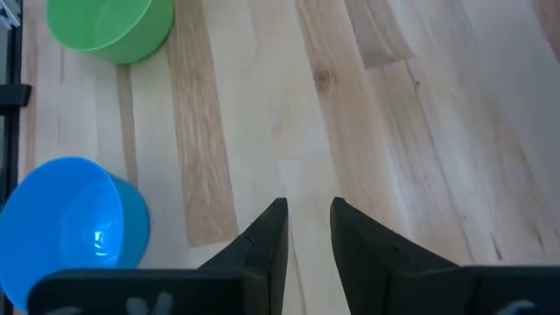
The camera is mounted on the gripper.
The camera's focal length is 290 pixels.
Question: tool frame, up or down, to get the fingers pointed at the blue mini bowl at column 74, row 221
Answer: Down.

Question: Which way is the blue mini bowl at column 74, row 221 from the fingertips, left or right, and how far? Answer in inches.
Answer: Left: 8.0 in.

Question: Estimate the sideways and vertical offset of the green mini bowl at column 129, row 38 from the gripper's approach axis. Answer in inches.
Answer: Left: 5.7 in and up: 2.7 in.

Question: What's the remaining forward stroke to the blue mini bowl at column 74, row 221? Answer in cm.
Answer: 12.9 cm.

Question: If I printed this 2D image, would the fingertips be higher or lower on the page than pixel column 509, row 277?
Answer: Higher.

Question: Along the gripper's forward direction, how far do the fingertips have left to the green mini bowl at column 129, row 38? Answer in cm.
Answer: 17.0 cm.

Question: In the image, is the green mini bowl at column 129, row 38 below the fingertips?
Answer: No.

